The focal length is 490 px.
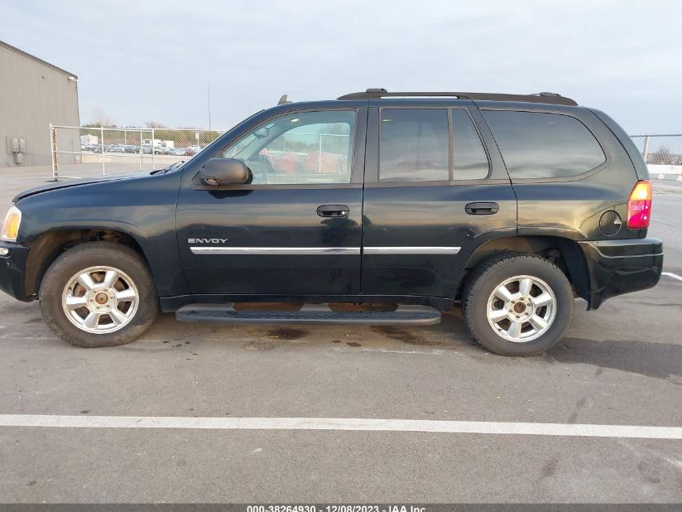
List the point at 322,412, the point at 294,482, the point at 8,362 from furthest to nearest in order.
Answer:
the point at 8,362 → the point at 322,412 → the point at 294,482

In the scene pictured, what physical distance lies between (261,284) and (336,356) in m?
0.79

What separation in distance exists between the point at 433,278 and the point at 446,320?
109cm

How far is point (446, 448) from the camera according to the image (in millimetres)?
2627

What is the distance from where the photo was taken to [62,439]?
265 cm

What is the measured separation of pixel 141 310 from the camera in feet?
12.4

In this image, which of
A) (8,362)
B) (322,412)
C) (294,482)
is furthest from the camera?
(8,362)

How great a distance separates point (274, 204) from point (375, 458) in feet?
6.10

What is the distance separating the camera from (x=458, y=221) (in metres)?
3.56

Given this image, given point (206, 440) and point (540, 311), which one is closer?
point (206, 440)

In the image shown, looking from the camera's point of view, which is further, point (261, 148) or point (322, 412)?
point (261, 148)

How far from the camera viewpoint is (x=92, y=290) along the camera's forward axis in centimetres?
370

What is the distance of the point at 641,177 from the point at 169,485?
3720mm

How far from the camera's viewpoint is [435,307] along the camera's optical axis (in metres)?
3.80

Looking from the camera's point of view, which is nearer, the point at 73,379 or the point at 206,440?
the point at 206,440

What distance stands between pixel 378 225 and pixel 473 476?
1.78 m

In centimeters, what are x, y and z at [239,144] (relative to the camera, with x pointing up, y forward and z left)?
(83, 368, 76)

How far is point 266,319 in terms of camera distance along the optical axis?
11.8 feet

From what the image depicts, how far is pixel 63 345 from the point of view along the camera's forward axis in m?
3.85

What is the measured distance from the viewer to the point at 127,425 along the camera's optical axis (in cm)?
279

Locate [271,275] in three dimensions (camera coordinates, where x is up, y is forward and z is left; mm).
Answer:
(-145, 3665, 515)

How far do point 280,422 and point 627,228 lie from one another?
2859mm

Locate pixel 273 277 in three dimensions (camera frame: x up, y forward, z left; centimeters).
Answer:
(-16, 367, 50)
